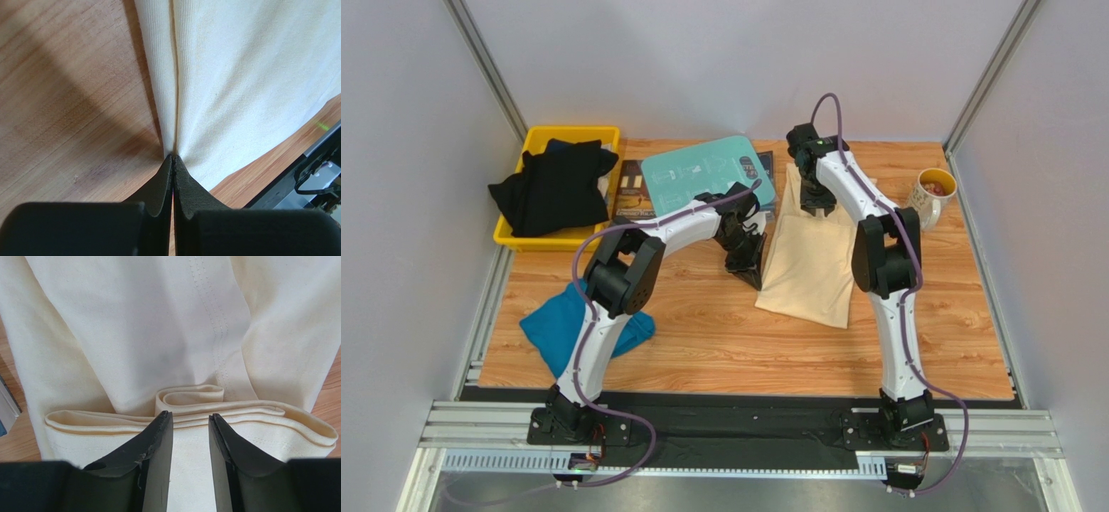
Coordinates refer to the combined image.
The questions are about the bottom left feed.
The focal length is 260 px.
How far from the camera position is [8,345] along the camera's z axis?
0.528ft

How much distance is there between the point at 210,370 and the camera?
0.598ft

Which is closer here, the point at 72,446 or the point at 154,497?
the point at 154,497

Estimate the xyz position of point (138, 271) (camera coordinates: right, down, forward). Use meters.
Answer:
(-0.018, -0.064, 0.150)

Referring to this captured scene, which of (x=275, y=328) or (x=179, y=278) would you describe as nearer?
(x=179, y=278)

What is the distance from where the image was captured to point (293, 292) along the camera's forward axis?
163mm

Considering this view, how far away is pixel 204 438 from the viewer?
0.607 feet

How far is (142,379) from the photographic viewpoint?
17.3 cm

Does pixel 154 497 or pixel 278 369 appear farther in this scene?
pixel 278 369

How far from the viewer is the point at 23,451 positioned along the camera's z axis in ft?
0.638

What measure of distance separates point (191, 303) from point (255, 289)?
4.3cm

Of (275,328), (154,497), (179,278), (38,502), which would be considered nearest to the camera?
(38,502)

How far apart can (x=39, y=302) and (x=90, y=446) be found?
9.3cm

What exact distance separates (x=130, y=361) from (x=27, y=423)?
0.087 m

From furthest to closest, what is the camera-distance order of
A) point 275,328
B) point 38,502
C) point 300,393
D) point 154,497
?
1. point 300,393
2. point 275,328
3. point 154,497
4. point 38,502

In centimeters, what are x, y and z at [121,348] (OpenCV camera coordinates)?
(-3.0, -2.2, 16.3)

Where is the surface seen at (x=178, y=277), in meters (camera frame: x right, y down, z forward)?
(0.005, -0.064, 0.155)

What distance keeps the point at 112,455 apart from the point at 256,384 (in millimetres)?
137

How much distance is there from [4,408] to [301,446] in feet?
0.653

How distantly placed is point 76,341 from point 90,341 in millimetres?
11

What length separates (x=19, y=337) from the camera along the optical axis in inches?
6.09

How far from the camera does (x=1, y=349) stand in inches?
6.35

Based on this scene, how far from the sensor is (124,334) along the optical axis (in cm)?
16.1
